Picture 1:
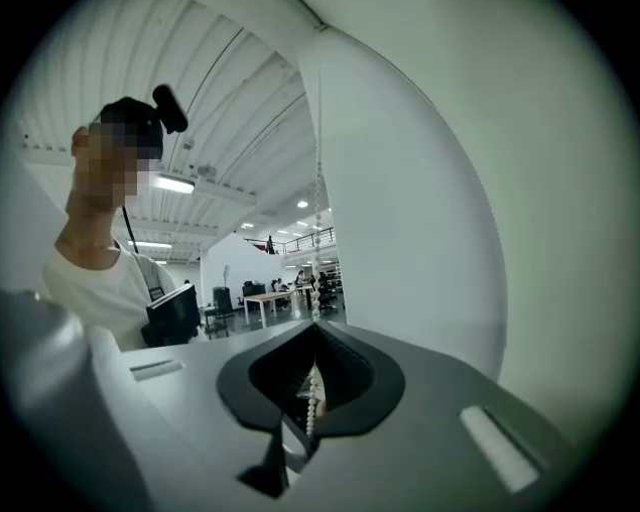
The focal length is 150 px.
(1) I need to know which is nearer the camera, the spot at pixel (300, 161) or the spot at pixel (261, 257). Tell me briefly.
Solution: Closer: the spot at pixel (300, 161)
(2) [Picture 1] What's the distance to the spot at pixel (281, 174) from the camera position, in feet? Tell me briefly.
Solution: Maybe 6.0 ft.
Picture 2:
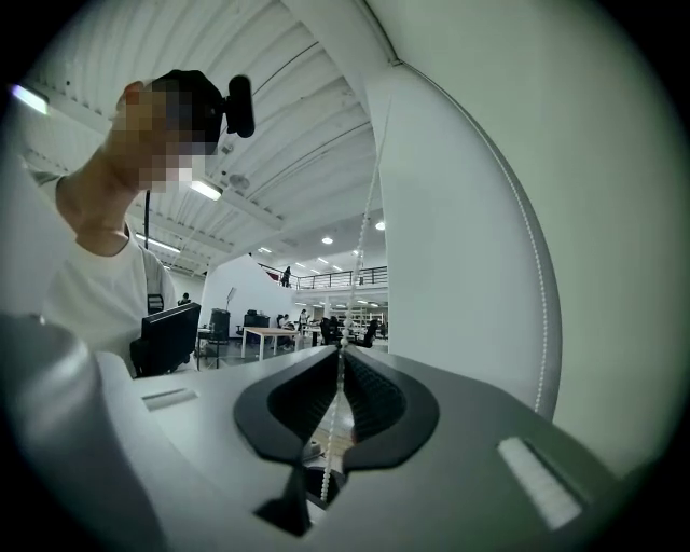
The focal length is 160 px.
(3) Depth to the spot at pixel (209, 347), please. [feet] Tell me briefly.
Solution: 9.2 ft, roughly.
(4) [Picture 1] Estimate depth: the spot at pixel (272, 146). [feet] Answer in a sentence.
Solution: The spot at pixel (272, 146) sits about 4.4 ft away.
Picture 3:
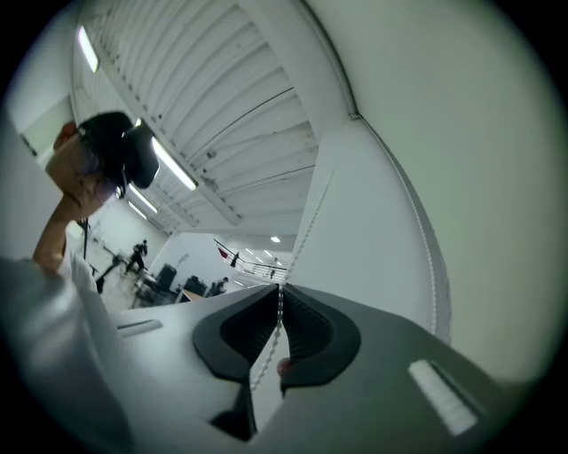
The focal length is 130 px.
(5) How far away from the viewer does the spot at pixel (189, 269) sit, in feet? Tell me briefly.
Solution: Looks like 11.8 ft.
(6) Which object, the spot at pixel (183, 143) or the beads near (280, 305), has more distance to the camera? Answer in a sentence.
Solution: I'd go with the spot at pixel (183, 143).
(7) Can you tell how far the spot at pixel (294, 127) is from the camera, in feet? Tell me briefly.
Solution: Roughly 3.1 ft from the viewpoint.
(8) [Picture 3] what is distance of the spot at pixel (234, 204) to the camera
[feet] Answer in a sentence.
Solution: That's 6.8 ft.
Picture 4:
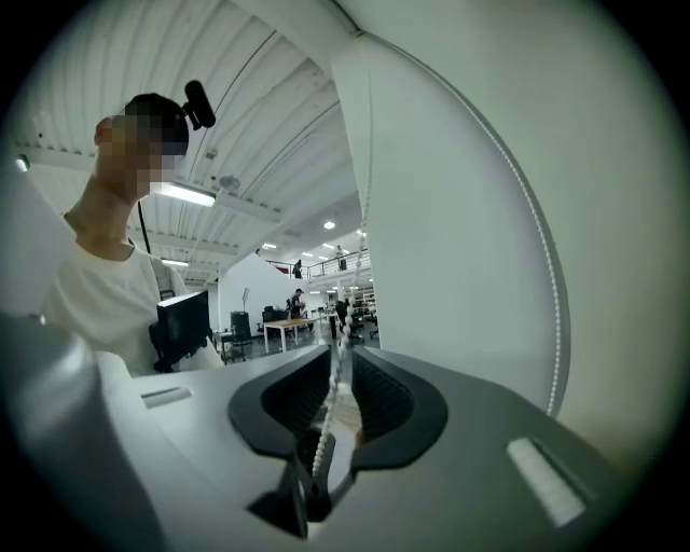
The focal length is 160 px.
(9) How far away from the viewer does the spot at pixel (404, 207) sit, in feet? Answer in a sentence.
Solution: The depth is 0.6 ft.
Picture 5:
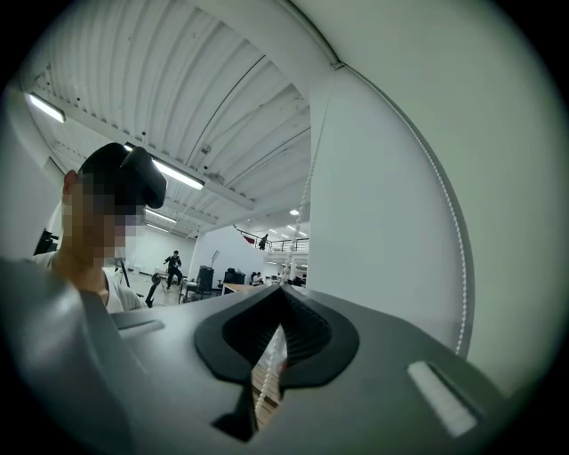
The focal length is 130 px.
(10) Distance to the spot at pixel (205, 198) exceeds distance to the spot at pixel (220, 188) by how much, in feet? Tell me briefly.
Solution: 1.7 ft farther.
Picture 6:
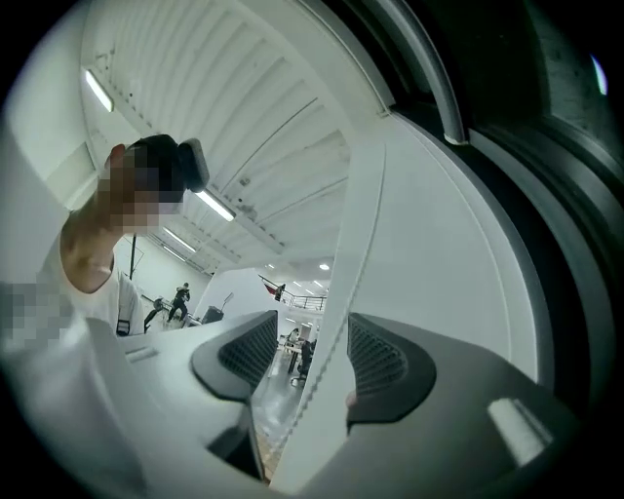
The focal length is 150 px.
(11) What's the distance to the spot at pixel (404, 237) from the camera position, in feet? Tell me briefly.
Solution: Approximately 0.6 ft.
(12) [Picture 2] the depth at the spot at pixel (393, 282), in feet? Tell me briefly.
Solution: Looks like 0.7 ft.
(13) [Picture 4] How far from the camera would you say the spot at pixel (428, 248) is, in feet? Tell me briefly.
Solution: 0.6 ft from the camera.
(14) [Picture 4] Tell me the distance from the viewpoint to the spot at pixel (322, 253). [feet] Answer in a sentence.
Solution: The spot at pixel (322, 253) sits about 13.6 ft away.
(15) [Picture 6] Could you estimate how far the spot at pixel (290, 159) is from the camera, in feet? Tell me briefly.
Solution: Estimated at 4.0 ft.
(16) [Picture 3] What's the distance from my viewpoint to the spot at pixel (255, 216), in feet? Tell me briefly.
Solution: Roughly 7.2 ft from the viewpoint.
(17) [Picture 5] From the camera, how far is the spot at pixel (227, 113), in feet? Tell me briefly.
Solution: Somewhere near 3.0 ft.
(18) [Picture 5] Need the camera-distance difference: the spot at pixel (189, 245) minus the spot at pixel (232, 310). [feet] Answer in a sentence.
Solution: The spot at pixel (189, 245) is 13.5 ft farther back.
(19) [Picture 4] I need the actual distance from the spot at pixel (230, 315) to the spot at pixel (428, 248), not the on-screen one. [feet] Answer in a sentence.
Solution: I get 14.6 ft.
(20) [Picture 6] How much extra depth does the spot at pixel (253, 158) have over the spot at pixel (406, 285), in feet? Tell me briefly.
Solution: Something like 3.8 ft.
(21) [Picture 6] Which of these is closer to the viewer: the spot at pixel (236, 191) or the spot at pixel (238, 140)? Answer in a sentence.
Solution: I'd say the spot at pixel (238, 140).
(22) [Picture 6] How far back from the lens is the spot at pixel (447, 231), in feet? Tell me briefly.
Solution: About 0.4 ft from the camera.
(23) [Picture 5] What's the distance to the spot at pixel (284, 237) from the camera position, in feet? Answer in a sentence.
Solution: It's roughly 13.5 ft from the lens.
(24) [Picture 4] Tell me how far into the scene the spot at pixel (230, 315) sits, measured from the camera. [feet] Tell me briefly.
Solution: Around 11.2 ft.
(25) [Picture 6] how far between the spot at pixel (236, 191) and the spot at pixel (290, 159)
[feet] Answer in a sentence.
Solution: I'd say 3.0 ft.
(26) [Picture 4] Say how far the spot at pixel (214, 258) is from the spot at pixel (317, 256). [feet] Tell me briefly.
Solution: About 8.6 ft.
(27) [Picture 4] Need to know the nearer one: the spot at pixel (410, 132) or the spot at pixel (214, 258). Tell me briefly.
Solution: Should be the spot at pixel (410, 132).
